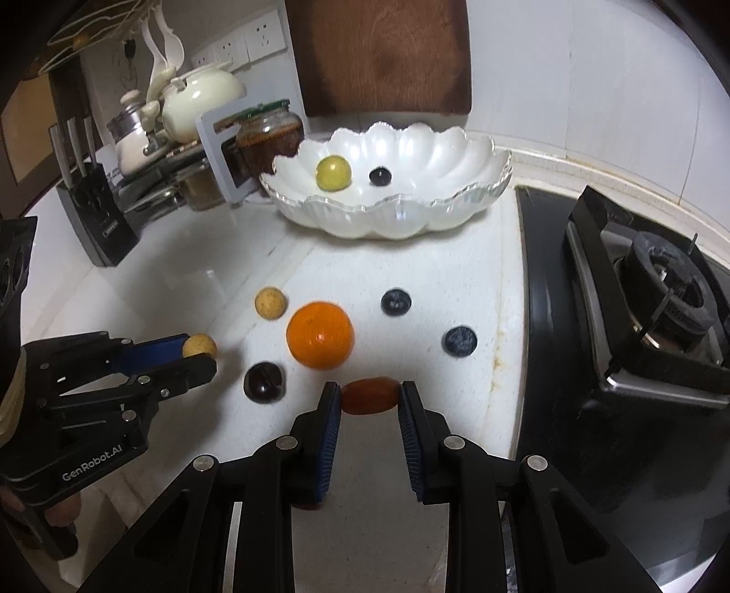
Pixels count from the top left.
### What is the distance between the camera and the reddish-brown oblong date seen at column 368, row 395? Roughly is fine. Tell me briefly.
Maybe 120 millimeters.

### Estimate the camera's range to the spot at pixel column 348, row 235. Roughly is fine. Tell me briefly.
Its depth is about 248 millimeters.

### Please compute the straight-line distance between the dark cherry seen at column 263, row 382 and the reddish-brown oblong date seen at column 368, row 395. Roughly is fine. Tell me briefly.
79 millimeters or so.

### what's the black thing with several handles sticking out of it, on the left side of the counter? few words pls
a knife block

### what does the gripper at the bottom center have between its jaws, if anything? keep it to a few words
a reddish-brown oblong fruit

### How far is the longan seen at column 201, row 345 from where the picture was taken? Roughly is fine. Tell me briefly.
It's roughly 145 millimeters from the lens.

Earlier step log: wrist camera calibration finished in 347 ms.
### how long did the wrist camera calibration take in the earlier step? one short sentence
The wrist camera calibration took 347 ms.

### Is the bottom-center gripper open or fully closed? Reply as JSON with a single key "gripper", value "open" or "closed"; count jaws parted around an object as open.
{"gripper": "open"}

